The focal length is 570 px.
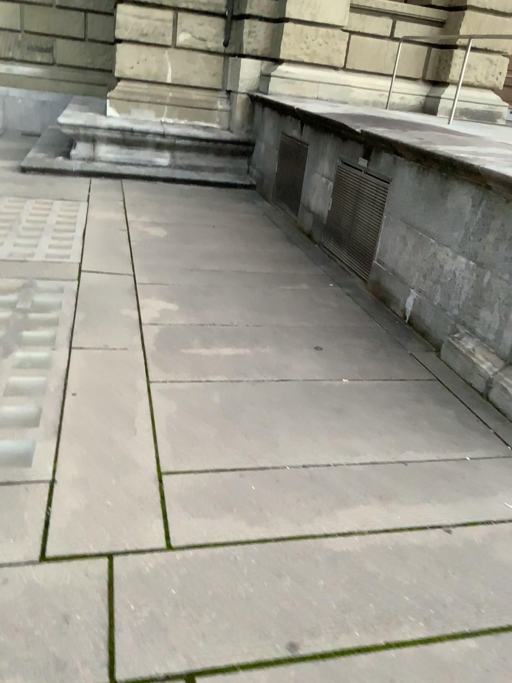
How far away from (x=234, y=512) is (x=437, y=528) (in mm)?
772

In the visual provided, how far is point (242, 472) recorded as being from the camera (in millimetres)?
2324

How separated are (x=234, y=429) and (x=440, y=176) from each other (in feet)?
7.53

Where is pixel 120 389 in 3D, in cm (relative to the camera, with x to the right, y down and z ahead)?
(-66, 27, 278)

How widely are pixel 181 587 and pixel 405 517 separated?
915 mm

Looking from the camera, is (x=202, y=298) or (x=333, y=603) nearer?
(x=333, y=603)

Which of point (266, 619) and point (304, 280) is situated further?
point (304, 280)

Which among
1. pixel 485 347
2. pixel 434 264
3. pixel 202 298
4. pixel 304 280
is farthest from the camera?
pixel 304 280

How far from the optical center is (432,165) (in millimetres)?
3734

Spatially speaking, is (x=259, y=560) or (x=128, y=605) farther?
(x=259, y=560)

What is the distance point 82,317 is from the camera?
351 cm

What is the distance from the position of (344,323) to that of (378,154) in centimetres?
153

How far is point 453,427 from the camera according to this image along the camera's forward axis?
285 centimetres

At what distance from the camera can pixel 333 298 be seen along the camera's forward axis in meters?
4.45

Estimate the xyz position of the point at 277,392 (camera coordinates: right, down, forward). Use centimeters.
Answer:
(12, 30, 295)

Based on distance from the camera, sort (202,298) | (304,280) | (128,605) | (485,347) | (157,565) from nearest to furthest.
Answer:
(128,605) → (157,565) → (485,347) → (202,298) → (304,280)

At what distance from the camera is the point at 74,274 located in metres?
4.19

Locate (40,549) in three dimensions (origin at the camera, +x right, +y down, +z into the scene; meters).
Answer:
(-0.69, 0.69, 1.82)

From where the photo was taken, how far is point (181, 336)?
11.3ft

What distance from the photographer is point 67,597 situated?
1.67m

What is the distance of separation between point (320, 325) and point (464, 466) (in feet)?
5.17

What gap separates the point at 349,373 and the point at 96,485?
1.63 meters

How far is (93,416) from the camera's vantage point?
2547 millimetres
